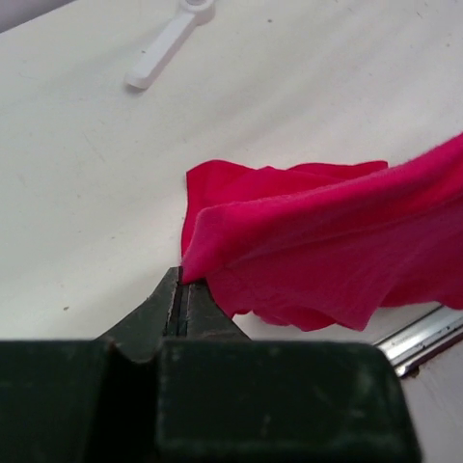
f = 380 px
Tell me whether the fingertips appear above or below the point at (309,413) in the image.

above

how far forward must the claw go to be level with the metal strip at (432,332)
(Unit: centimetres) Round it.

11 cm

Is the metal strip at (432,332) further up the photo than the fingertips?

no

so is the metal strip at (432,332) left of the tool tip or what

no

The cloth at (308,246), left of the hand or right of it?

right

